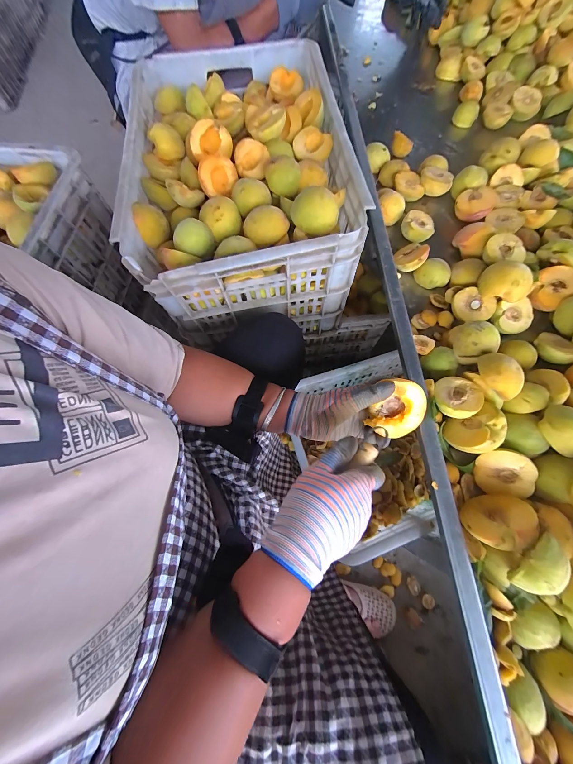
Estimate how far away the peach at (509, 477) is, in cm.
36.5
